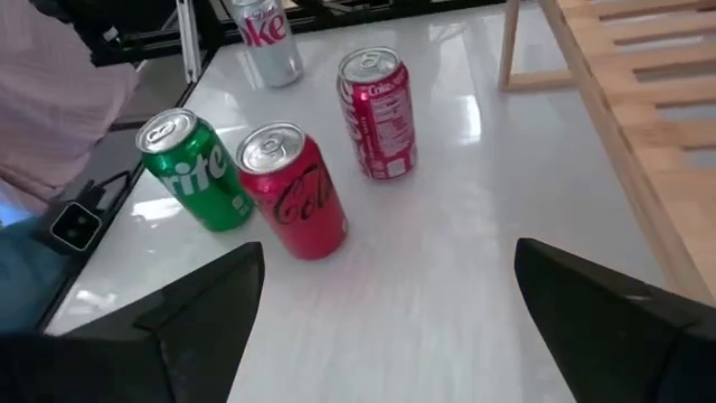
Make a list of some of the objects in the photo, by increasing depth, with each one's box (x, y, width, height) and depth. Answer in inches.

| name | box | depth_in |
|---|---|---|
| wooden rack | [499, 0, 217, 306] | 7.1 |
| red coca-cola can | [236, 123, 111, 137] | 10.1 |
| red coca-cola can | [337, 47, 79, 132] | 11.7 |
| green sprite can | [136, 109, 118, 123] | 11.8 |
| silver diet coke can | [233, 0, 70, 87] | 18.6 |

